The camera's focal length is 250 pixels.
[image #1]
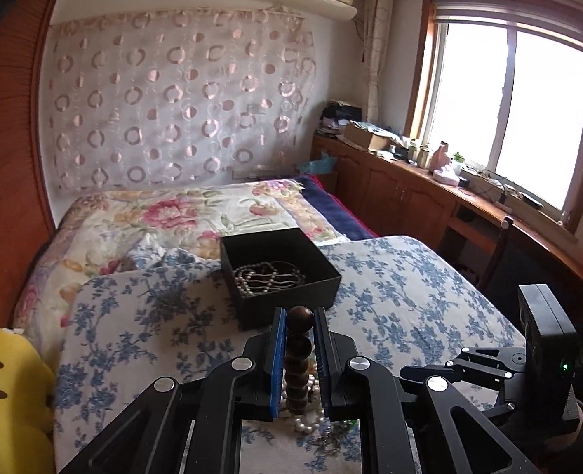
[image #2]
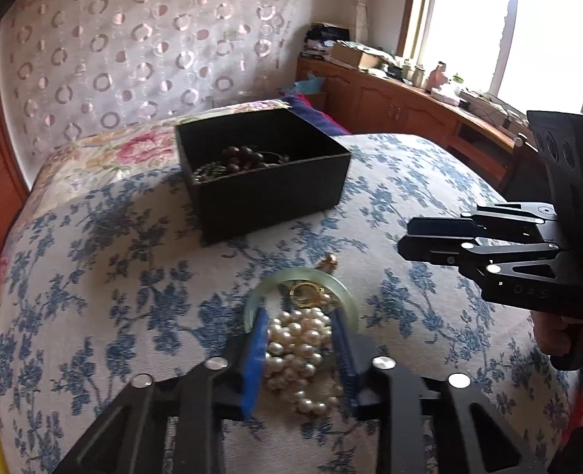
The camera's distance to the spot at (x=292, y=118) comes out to 0.25 m.
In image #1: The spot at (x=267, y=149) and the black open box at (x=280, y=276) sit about 1.98 m from each other.
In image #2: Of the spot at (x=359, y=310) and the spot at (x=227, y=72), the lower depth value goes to the spot at (x=359, y=310).
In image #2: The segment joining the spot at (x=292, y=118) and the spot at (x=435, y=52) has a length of 1.97 m.
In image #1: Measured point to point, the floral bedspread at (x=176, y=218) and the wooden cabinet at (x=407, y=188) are 1.32 m apart.
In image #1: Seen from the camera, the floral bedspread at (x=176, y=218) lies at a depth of 1.05 m.
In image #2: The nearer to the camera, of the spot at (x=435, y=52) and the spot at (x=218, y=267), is the spot at (x=218, y=267).
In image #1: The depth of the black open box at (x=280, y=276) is 0.35 m.
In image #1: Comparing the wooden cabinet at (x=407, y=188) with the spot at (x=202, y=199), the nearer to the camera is the spot at (x=202, y=199).
